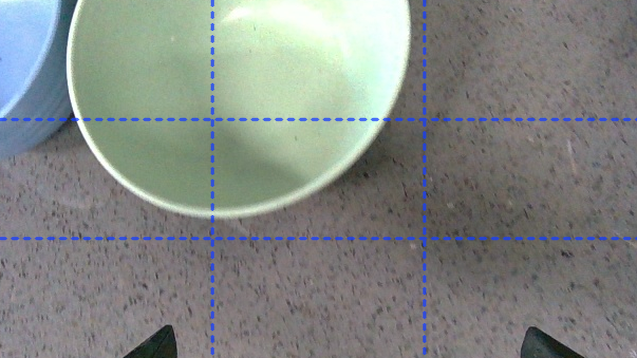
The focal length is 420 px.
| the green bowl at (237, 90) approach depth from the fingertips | 15.2 cm |
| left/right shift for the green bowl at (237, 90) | 4.4 cm left |
